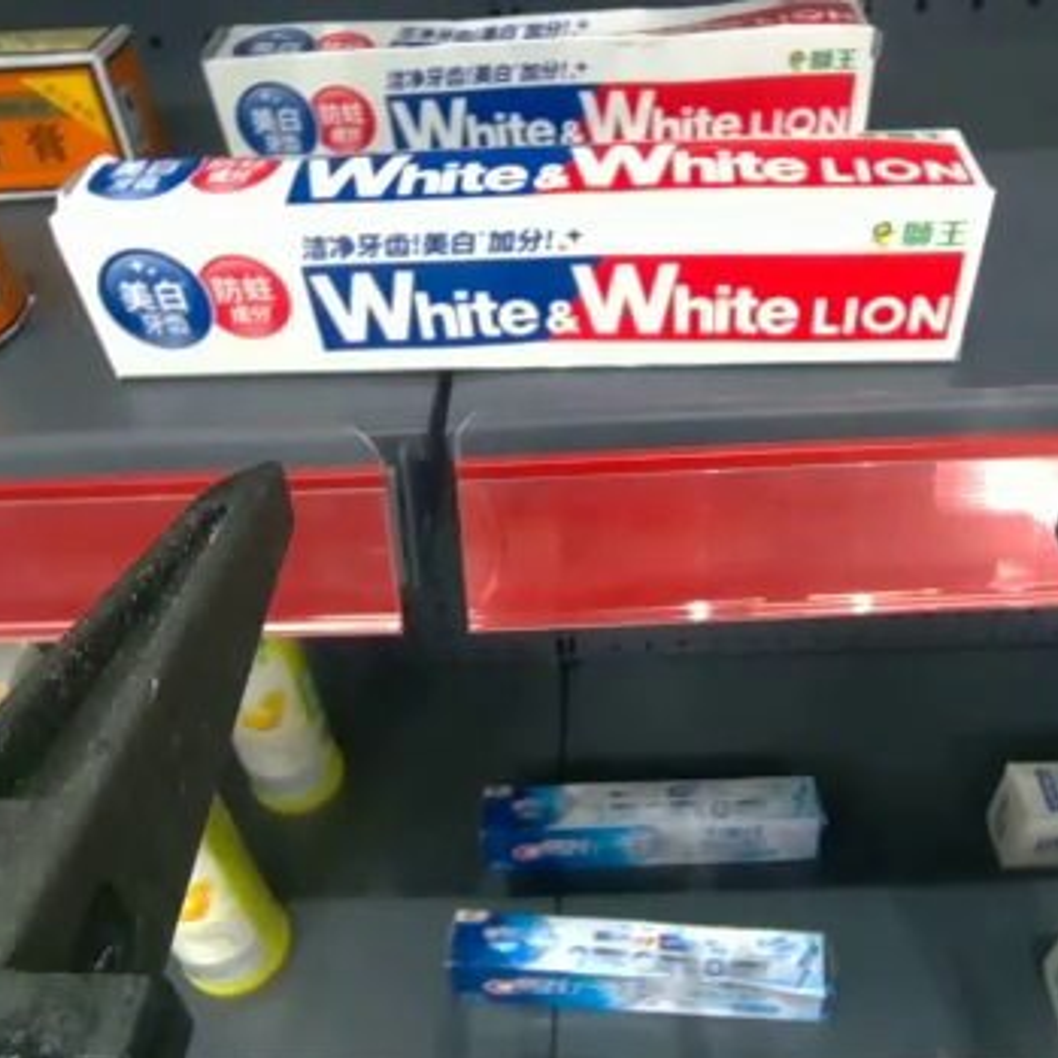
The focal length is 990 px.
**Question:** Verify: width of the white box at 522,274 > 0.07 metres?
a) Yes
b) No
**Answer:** b

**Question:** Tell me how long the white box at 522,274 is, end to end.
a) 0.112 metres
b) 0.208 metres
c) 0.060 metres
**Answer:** b

